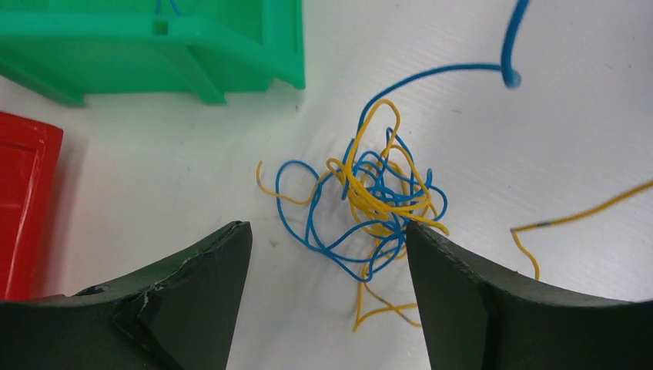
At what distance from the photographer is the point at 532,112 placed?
0.706 ft

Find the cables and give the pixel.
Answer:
(378, 203)

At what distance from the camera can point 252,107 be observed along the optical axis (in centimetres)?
21.2

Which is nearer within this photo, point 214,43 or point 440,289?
point 440,289

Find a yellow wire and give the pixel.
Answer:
[585, 212]

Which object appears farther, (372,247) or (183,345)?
(372,247)

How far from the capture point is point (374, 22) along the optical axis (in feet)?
0.729

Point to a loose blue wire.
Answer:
(462,67)

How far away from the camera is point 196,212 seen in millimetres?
202

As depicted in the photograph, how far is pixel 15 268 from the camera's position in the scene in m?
0.166

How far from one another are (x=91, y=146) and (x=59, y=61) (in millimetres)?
57

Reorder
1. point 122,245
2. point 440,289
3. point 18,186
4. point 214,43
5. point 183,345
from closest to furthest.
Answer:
1. point 183,345
2. point 440,289
3. point 214,43
4. point 18,186
5. point 122,245

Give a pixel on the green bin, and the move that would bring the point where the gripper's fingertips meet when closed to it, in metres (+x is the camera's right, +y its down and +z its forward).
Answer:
(154, 42), offset (-0.071, -0.079, -0.013)

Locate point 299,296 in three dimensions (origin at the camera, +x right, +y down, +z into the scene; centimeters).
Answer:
(-1.9, 6.3, 19.6)

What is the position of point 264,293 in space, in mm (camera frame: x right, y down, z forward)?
(-39, 61, 196)

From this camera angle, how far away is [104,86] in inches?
7.83

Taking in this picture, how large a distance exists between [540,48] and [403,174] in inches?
5.10

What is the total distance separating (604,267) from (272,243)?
202 mm

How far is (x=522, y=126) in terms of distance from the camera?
0.214m

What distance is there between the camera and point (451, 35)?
222 mm

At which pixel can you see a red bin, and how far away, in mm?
[23, 201], 169 mm

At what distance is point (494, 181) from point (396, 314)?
10.2cm
